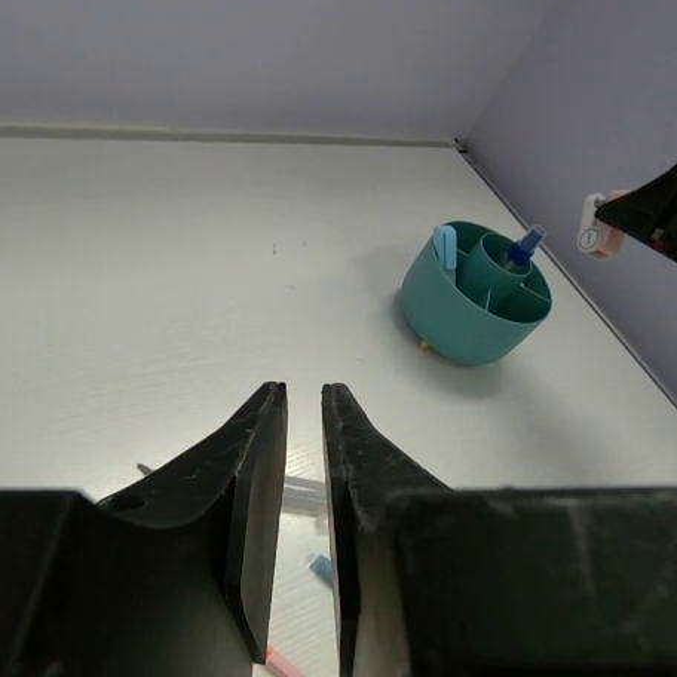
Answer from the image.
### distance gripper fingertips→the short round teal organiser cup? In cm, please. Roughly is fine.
The distance separating the short round teal organiser cup from the fingertips is 45 cm.

